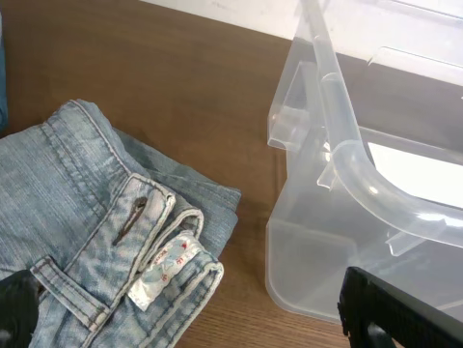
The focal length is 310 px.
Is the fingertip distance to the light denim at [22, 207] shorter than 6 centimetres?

no

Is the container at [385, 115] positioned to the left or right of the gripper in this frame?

right

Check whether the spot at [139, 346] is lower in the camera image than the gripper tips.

yes

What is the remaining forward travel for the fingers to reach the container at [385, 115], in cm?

29.1 centimetres

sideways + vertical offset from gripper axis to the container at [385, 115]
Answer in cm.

right 22.9 centimetres / down 2.7 centimetres

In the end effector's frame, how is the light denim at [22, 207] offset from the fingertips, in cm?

left 10.3 centimetres / down 3.0 centimetres / forward 9.2 centimetres

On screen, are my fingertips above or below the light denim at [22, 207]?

below

